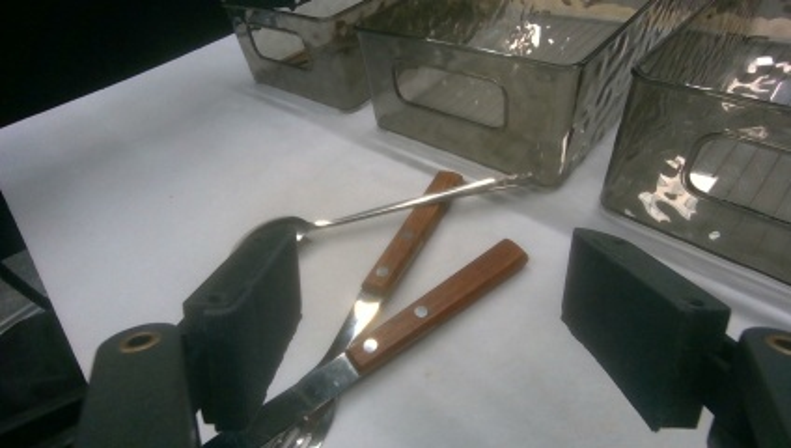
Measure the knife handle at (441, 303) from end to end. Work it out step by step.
Actual size ≈ 9.6 cm
Endpoints: (354, 363), (520, 249)
Apparent size = sqrt((520 - 354)^2 + (363 - 249)^2) = 201 px
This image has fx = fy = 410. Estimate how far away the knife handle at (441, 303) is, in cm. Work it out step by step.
Depth = focal length * actual size / apparent size = 410 * 9.6 / 201 = 19.6 cm
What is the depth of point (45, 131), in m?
0.401
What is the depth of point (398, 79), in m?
0.267
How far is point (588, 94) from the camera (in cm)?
21.0
